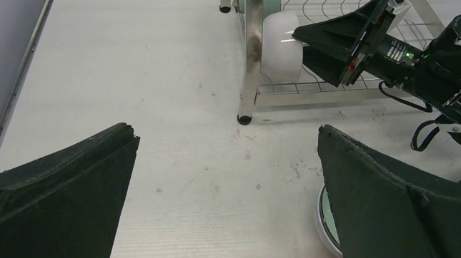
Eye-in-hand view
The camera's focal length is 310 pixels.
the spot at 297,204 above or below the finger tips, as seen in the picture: Below.
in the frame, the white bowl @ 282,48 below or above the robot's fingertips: Above.
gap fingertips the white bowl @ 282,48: 293 mm.
